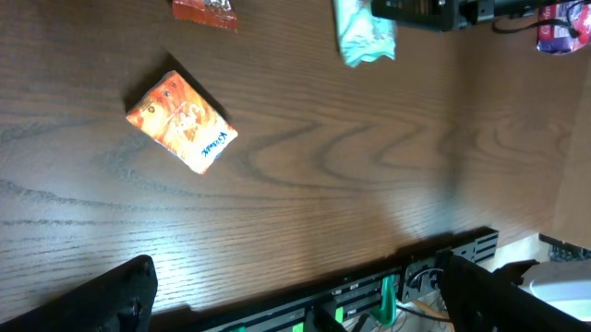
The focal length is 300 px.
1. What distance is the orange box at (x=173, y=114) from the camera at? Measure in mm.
about 233 mm
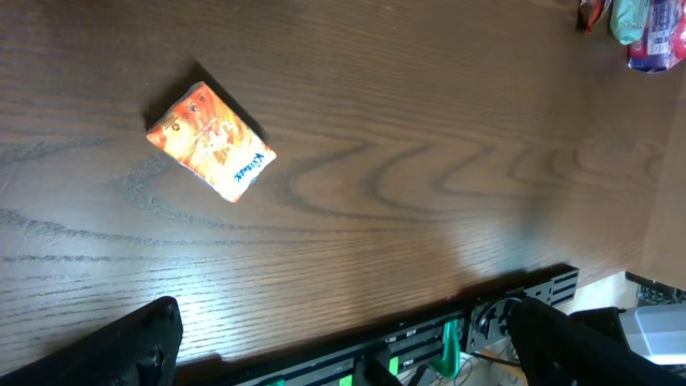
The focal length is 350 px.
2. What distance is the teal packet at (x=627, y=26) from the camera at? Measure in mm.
about 522 mm
